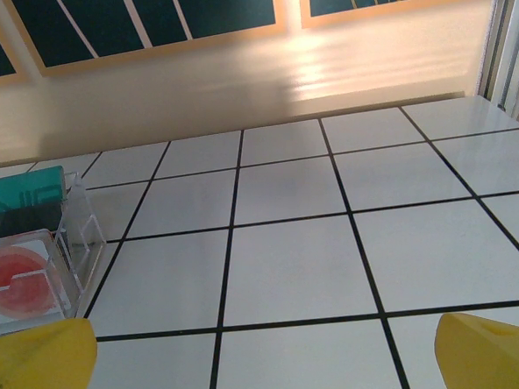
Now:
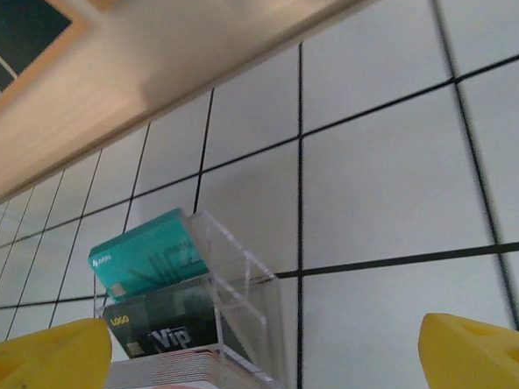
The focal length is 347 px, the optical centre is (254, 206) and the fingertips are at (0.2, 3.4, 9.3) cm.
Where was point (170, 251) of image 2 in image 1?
[40, 190]
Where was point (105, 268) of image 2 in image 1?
out of view
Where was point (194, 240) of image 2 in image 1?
[62, 185]
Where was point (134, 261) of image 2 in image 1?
[4, 194]
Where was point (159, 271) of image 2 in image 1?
[23, 204]
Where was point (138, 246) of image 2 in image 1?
[14, 183]
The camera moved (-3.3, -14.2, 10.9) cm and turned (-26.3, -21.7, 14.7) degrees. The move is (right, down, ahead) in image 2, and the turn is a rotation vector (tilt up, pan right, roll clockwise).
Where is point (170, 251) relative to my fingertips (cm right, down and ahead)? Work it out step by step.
Match in image 1: (40, 190)
Lens distortion: small
Without the rotation = (40, 190) rotated by (26.3, 21.7, -14.7) degrees = (165, 69)
Disparity in y = 69 − 251 = -182 px
Pixels from centre = 69 − 206 = -137 px
Depth = (focal length × move down − pixels from centre × move ahead) / disparity = (347 × (-14.2) − (-137) × 10.9) / (-182) = (-4927.4 − (-1493.3)) / (-182) = -3434.1 / (-182) = 18.9 cm
Right of the camera = (x − centre x) × depth / focal length = (170 − 254) × 18.9 / 347 = -4.6 cm
Down from the camera = (y − centre y) × depth / focal length = (251 − 206) × 18.9 / 347 = 2.5 cm
Offset = (right, down, depth) − fingertips = (-4.6, 2.5, 18.9) − (0.2, 3.4, 9.3) = (-4.8, -0.9, 9.6) cm
Between the fingers? no
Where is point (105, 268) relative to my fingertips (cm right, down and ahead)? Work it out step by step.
Match in image 1: out of view, so can't triangulate
Estimated depth ≈ 21.6 cm
Right of the camera = (x − centre x) × depth / focal length = (105 − 254) × 21.6 / 347 = -9.3 cm
Down from the camera = (y − centre y) × depth / focal length = (268 − 206) × 21.6 / 347 = 3.9 cm
Offset = (right, down, depth) − fingertips = (-9.3, 3.9, 21.6) − (0.2, 3.4, 9.3) = (-9.5, 0.5, 12.3) cm
Between the fingers? no
